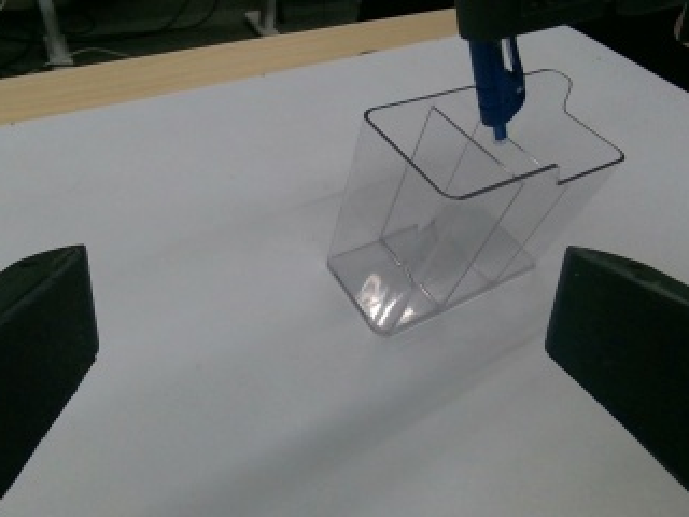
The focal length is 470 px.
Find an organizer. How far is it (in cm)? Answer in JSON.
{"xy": [463, 199], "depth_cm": 17.3}
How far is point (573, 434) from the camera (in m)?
0.228
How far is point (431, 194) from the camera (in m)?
0.181
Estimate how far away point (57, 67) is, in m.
1.422
